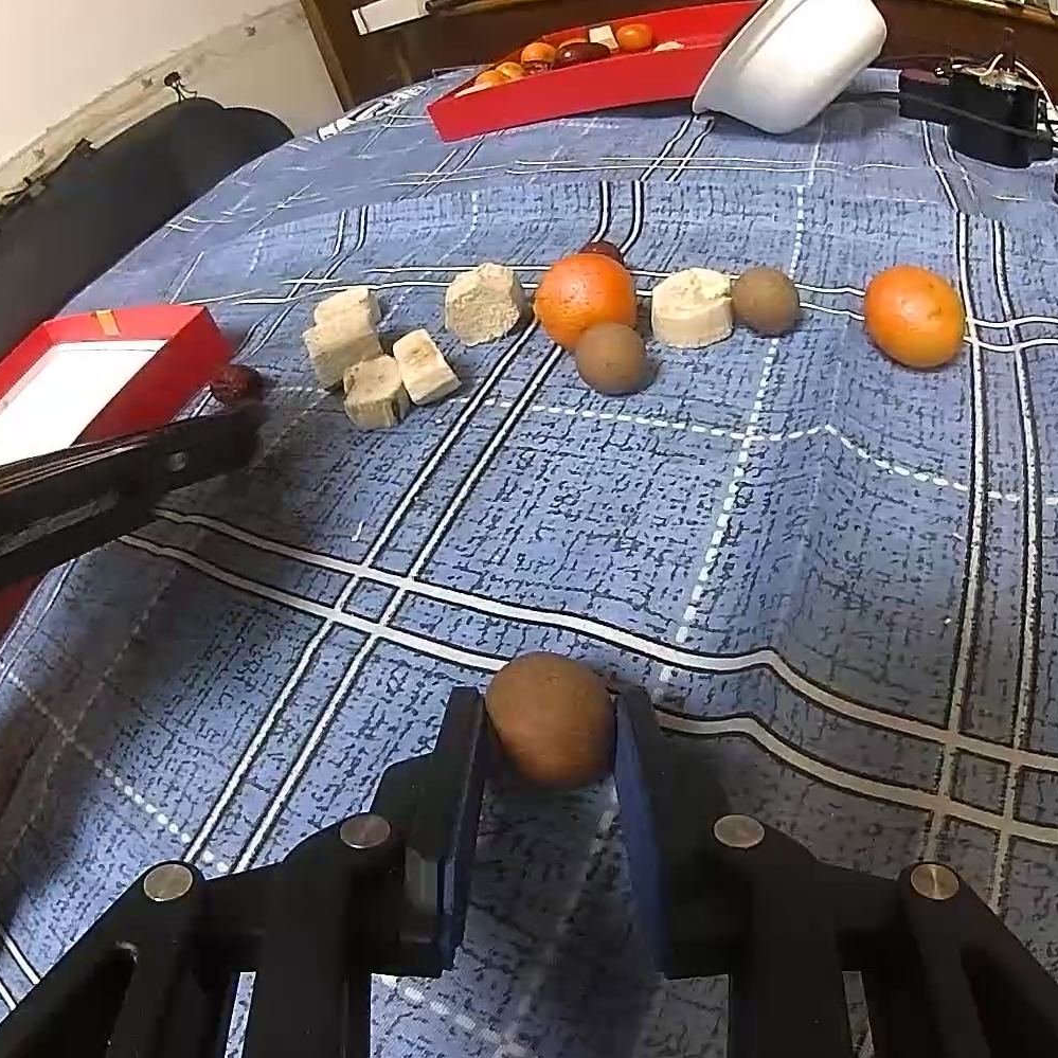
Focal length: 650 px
1. Looking at the picture, would you say the white bowl at 816,34 is left or right of the round brown fruit at 551,707?
right
2. In comparison with the smaller red tray at 645,76, is the orange at 915,316 positioned left or right in the photo?
right
3. Hey, quick question: would the round brown fruit at 551,707 be narrow enough for the gripper if the fingers open to 9mm?
no
4. Where is the round brown fruit at 551,707 vertically in the frame compared to the smaller red tray at 645,76, up or down?
down
5. To place the white bowl at 816,34 at the orange at 915,316, would a person move it down or up in the picture?
down
6. What depth direction, closer to the camera or farther from it, takes the round brown fruit at 551,707 to the smaller red tray at 645,76?
farther
